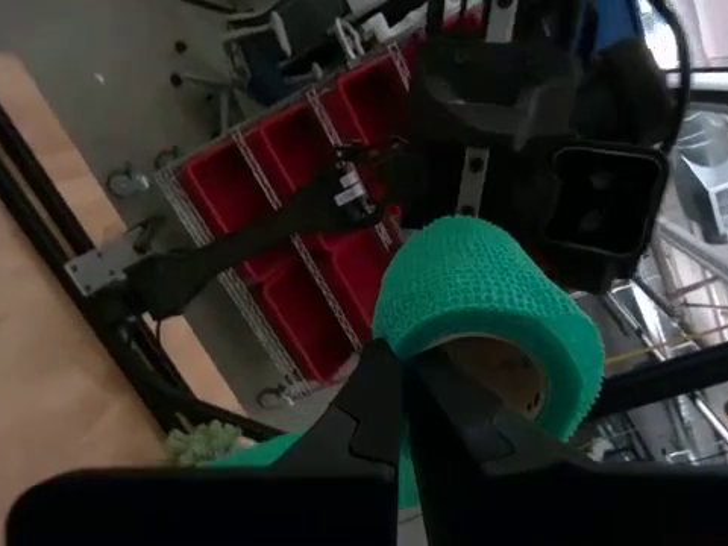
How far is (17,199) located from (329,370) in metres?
1.775

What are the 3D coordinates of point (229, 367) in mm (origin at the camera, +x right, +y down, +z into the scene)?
(-614, 434, 2226)

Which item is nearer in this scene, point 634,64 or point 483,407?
point 483,407

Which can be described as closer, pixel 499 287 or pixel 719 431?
pixel 499 287

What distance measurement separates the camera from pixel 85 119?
2.014 m

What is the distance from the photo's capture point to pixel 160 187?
2.022 metres

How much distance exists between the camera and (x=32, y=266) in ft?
2.022

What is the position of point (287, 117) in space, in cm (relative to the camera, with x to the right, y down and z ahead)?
(-29.3, -59.3, 187.0)

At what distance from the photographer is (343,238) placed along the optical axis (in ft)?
6.861

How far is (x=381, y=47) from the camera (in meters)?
1.782

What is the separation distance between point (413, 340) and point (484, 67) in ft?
0.477

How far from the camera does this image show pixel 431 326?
0.328ft

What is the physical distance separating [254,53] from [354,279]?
5.453ft

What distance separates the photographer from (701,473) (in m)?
0.035

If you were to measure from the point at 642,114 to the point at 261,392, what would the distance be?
2.302 m

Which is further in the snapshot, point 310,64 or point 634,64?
point 310,64

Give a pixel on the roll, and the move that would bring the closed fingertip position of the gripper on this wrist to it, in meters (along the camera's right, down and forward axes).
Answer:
[487, 305], offset (0.017, -0.014, -0.012)

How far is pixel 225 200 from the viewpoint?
6.505 ft
